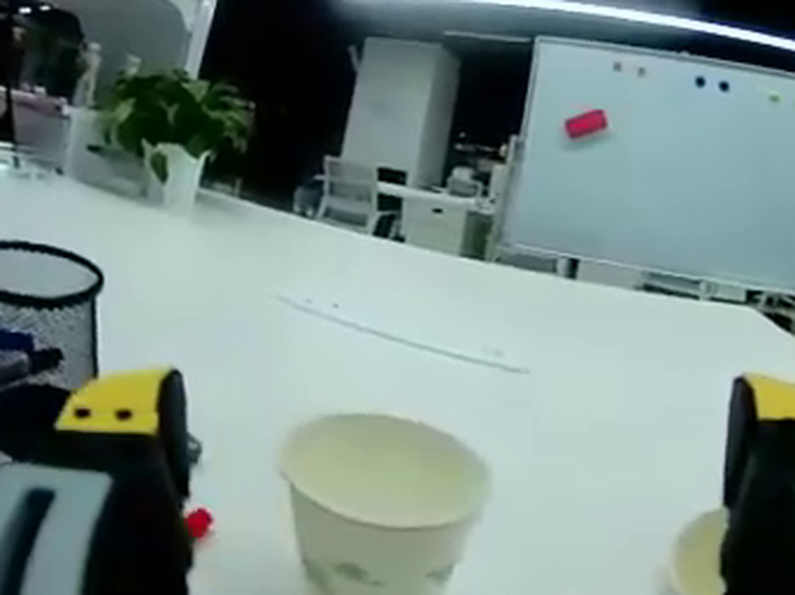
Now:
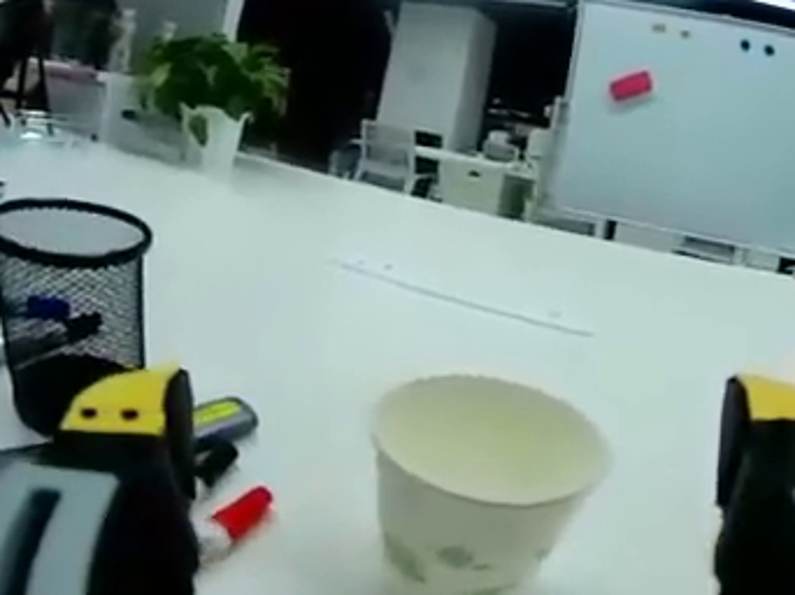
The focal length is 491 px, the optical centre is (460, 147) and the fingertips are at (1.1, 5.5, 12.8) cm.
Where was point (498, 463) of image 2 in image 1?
[389, 491]
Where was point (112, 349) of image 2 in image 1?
[70, 382]
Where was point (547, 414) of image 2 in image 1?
[435, 449]
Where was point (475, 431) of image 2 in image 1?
[374, 462]
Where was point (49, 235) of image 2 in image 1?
[13, 277]
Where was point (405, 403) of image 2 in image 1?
[308, 437]
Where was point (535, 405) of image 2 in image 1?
[424, 440]
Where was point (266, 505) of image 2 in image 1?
[206, 525]
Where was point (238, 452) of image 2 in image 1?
[191, 475]
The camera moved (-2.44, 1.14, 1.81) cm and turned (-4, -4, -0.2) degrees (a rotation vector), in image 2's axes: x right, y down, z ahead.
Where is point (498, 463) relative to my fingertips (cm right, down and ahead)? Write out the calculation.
Match in image 1: (389, 491)
Lens distortion: too large to triangulate
Estimated depth: about 11.9 cm
Right of the camera: about 1.1 cm
Down from the camera: about 9.0 cm
Offset = (right, down, depth) - fingertips = (1.1, 9.0, 11.9) - (1.1, 5.5, 12.8) = (0.0, 3.5, -0.9) cm
Between the fingers? no
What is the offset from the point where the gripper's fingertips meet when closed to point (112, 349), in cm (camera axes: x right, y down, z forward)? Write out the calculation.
Match in image 1: (70, 382)
Lens distortion: too large to triangulate
Estimated depth: about 16.1 cm
Right of the camera: about -15.3 cm
Down from the camera: about 8.9 cm
Offset = (right, down, depth) - fingertips = (-15.3, 8.9, 16.1) - (1.1, 5.5, 12.8) = (-16.4, 3.4, 3.3) cm
Between the fingers? no
